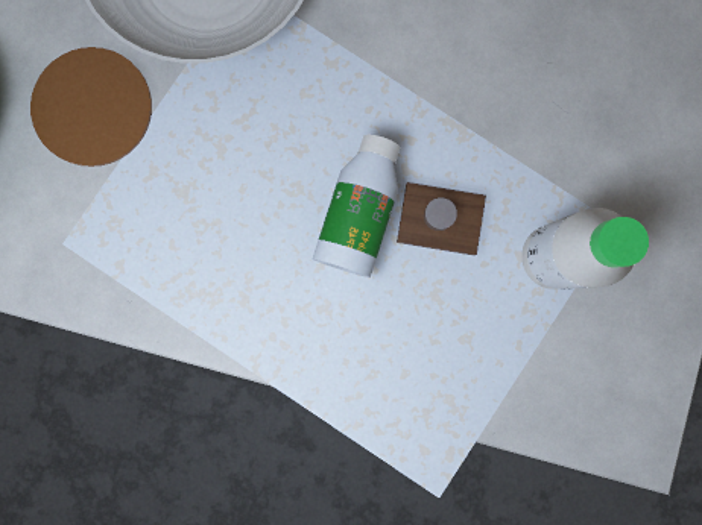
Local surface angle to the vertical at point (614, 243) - 90°
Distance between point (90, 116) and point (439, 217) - 29.3 centimetres
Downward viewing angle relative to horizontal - 86°
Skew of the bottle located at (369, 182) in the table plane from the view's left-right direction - 72°
